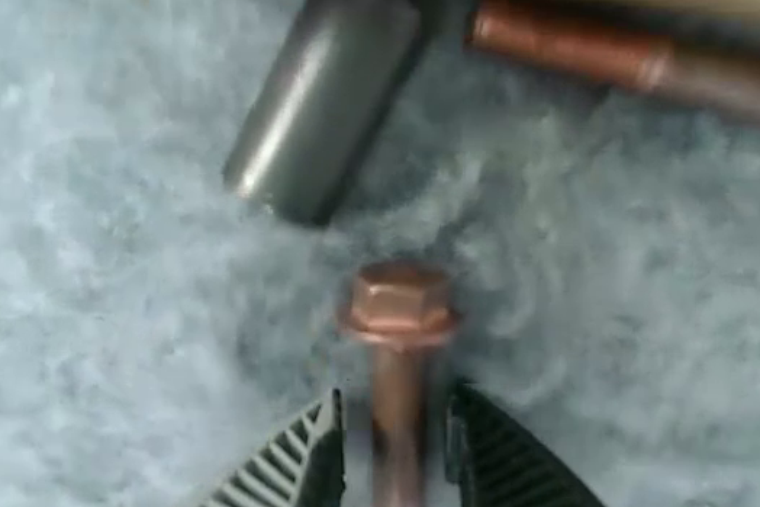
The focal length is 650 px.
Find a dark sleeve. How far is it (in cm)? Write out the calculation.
Pixel: (322, 112)
Opposite edges: (271, 68), (379, 125)
Apparent size = √((379 − 271)² + (125 − 68)²) = 122 px
Actual size ≈ 1.7 cm
Depth = focal length × actual size ÷ apparent size = 650 × 1.7 ÷ 122 = 9.1 cm
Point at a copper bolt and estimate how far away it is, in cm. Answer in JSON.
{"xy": [399, 299], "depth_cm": 10.5}
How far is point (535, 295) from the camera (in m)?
0.113
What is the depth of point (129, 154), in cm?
10.1
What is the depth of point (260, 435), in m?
0.120
